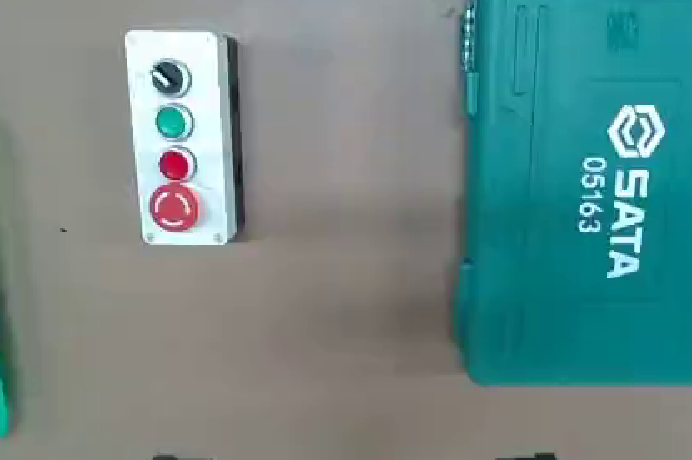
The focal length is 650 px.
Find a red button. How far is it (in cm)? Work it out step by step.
Position in the image: (174, 207)
Opposite edges: (150, 206), (200, 206)
Size in pixels = 200 - 150 = 50 px
Real size ~ 3.8 cm
Distance = focal length * real size / size in pixels = 650 * 3.8 / 50 = 49.4 cm
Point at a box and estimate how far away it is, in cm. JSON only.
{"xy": [184, 139], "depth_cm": 50.7}
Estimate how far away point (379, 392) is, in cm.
64.7
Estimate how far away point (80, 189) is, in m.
0.59
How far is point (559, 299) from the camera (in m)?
0.54
